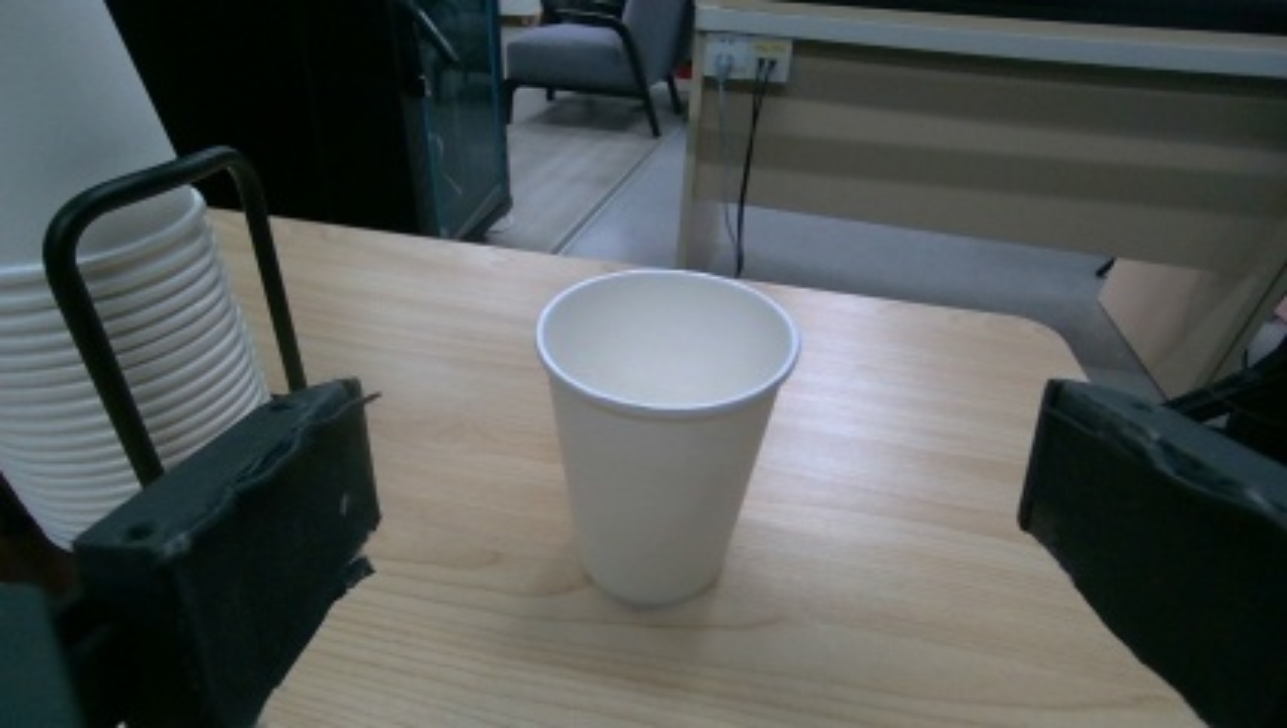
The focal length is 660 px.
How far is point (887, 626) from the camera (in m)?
0.215
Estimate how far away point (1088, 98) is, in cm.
123.0
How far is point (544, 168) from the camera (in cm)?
271.3
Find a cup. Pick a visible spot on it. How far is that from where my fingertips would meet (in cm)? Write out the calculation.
Where the fingertips would meet: pixel (693, 402), depth ≈ 11.2 cm
Cup: pixel (666, 441), depth ≈ 16.5 cm
Ahead = object depth - fingertip depth = 16.5 - 11.2 = 5.3 cm
Right of the fingertips ≈ -0.3 cm
Down from the fingertips ≈ 1.3 cm
Distance = √(ahead² + right² + down²) = √(5.3² + (-0.3)² + 1.3²) = 5.5 cm
